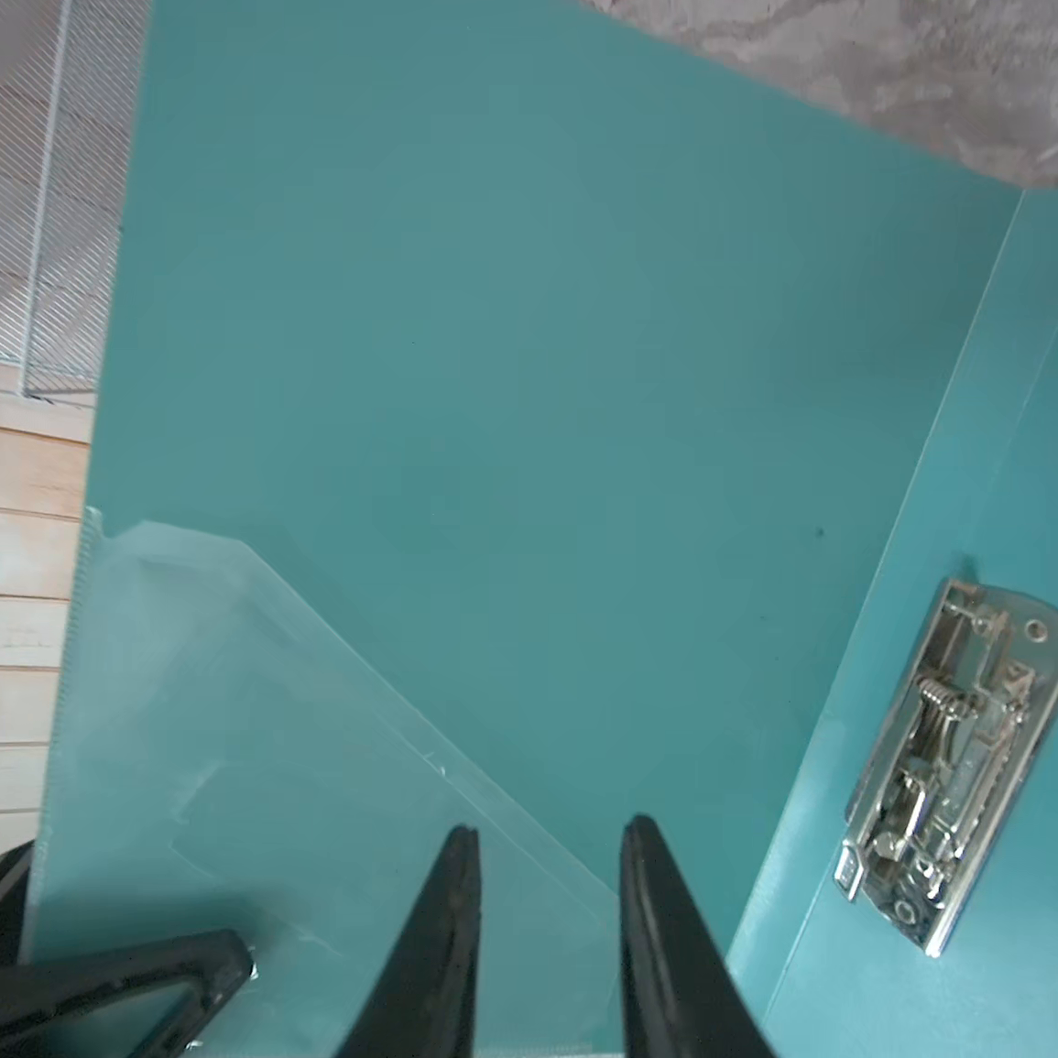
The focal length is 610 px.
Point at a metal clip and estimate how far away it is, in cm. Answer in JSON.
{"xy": [1001, 648], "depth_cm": 17.0}
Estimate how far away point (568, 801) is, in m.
0.194
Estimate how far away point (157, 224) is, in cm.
12.4
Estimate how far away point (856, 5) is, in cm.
24.6
